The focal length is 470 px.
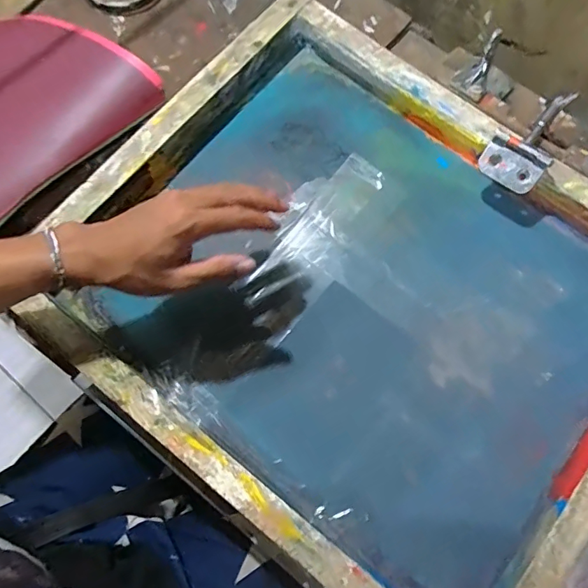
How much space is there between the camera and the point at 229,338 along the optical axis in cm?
45.9

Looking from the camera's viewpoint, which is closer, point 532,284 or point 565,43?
point 532,284

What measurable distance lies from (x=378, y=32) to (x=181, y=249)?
0.414m

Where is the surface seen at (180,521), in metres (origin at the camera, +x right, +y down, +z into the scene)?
(-0.128, 0.259, 0.521)

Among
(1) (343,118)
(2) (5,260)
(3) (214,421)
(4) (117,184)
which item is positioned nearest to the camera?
(2) (5,260)

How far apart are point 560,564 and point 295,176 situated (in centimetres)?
43.9

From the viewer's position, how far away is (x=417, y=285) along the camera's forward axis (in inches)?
18.66

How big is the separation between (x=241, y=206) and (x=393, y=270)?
18.4cm

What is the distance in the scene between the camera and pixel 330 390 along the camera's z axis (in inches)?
17.49

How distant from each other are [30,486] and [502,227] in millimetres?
562

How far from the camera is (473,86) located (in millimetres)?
500

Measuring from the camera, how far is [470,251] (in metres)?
0.482

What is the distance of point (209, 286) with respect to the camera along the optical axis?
474 millimetres

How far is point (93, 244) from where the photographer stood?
0.363 metres

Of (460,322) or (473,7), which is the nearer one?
(460,322)

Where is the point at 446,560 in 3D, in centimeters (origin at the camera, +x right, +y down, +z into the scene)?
(13.5, 23.6, 38.6)

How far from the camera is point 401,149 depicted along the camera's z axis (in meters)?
0.527

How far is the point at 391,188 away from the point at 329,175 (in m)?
0.069

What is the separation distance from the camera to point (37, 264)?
0.354 m

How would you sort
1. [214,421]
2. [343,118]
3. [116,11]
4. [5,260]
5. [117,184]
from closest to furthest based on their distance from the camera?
[5,260] < [214,421] < [117,184] < [343,118] < [116,11]

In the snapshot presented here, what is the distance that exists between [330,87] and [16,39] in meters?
0.346

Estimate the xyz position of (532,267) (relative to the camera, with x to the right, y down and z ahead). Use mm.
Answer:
(249, -27, 472)
